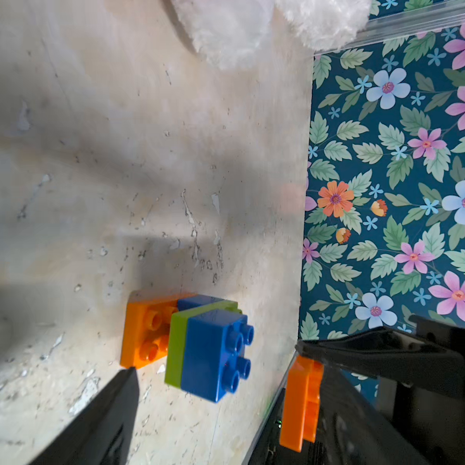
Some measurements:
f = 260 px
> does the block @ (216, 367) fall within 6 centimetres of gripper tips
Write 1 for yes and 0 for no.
1
